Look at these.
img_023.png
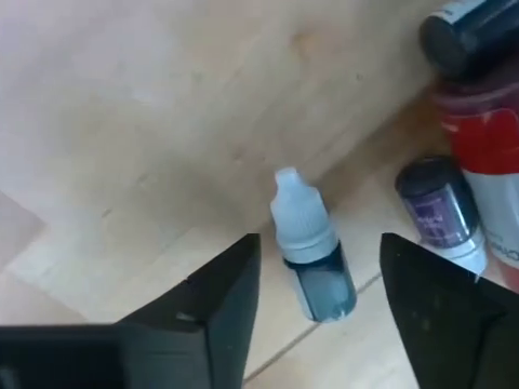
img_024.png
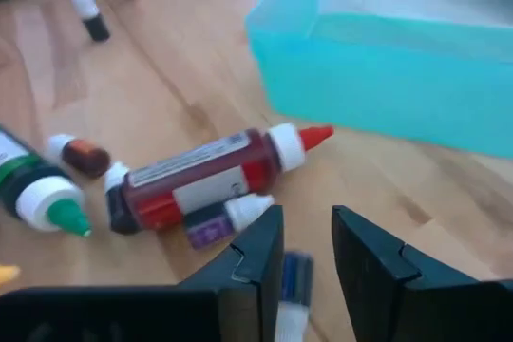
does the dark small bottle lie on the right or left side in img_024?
left

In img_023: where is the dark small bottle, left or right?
right

